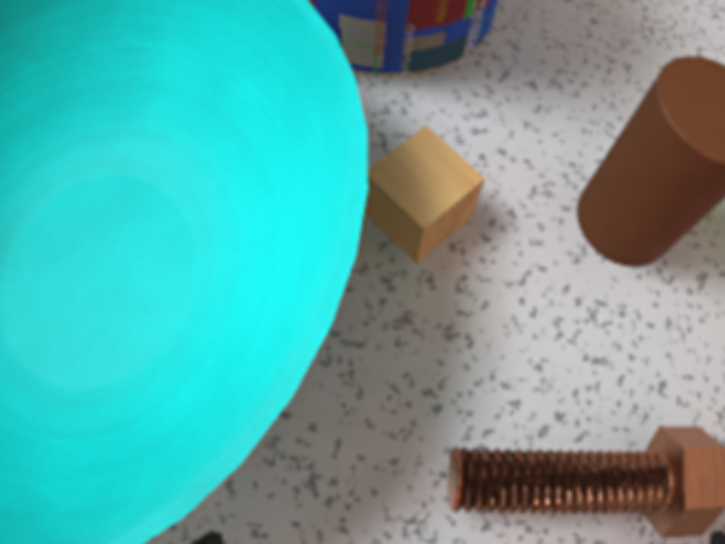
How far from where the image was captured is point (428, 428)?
148 mm

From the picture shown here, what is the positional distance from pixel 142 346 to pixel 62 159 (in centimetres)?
6.8

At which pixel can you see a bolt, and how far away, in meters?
[602, 481], 0.123 meters

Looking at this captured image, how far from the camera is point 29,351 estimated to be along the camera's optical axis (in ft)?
0.502

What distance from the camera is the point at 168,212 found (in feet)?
0.550

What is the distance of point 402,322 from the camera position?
15.9cm

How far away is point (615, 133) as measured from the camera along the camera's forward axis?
7.20 inches

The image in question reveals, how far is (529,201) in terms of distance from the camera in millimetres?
173

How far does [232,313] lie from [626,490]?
0.105 metres

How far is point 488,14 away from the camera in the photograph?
177 millimetres

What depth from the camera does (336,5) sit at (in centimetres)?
16.2

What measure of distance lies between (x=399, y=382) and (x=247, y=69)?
0.091m

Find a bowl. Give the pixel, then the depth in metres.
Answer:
[71,258], 0.163 metres

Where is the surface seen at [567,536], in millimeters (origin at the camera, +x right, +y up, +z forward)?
(50, -67, 137)

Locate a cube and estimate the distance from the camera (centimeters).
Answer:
(421, 192), 14.9 centimeters

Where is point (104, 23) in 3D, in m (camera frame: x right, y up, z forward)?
(-0.078, 0.073, 0.160)

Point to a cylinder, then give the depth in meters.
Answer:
(675, 161), 0.119 meters
